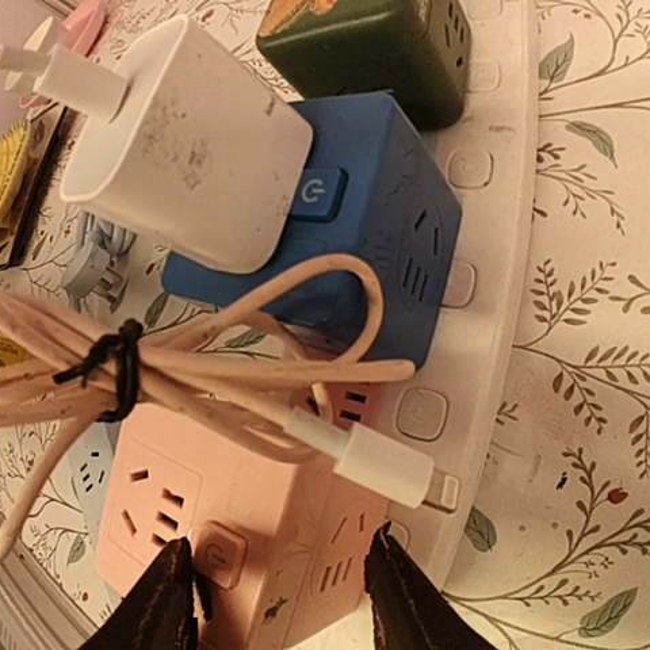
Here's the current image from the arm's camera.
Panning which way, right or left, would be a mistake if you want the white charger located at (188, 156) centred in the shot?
Right.
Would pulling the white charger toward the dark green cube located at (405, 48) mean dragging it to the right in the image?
Yes.
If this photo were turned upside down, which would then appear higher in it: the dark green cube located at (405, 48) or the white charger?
The white charger.
